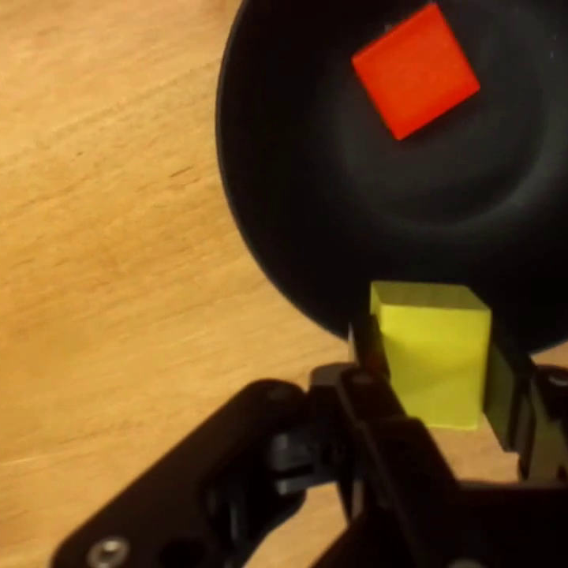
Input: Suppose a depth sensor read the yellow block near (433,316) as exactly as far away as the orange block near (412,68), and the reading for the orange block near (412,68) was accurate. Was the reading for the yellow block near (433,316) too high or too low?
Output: Too high.
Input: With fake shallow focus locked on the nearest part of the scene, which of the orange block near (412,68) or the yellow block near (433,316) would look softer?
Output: The orange block.
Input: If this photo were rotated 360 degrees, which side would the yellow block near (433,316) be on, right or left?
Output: Right.
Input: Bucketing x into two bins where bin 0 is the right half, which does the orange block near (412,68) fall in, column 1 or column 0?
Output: Column 0.
